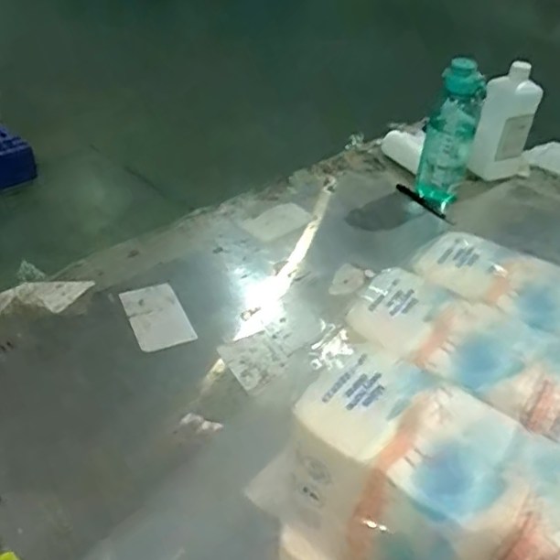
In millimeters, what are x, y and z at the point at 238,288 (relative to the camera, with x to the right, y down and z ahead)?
(-62, 13, 894)

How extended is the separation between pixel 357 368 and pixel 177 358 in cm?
41.0

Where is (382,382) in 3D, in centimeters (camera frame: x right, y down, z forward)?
(6.7, 6.8, 39.5)

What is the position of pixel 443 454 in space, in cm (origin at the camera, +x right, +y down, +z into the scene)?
(9.7, 10.3, 35.5)

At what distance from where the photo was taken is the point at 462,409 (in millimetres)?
382

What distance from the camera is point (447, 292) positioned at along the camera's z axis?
48.4 centimetres

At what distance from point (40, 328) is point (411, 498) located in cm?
60.4

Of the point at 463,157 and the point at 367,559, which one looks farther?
the point at 463,157

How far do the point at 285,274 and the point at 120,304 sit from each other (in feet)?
0.84

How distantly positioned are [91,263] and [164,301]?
15.3 centimetres

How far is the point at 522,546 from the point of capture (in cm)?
31.2

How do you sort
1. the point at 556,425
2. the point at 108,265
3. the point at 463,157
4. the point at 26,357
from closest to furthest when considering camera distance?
the point at 556,425 → the point at 26,357 → the point at 108,265 → the point at 463,157

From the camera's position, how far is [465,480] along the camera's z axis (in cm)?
34.3

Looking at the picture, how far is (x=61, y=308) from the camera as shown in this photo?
826 mm

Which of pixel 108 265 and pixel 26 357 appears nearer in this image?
pixel 26 357

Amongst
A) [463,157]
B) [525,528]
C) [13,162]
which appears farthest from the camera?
[13,162]

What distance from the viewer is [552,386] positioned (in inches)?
16.04

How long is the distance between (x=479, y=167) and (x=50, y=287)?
2.706 ft

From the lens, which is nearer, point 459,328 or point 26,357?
point 459,328

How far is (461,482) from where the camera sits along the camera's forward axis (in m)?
0.34

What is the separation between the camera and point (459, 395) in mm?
393

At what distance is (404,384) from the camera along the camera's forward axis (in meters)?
0.40

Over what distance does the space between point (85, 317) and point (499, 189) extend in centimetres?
82.4
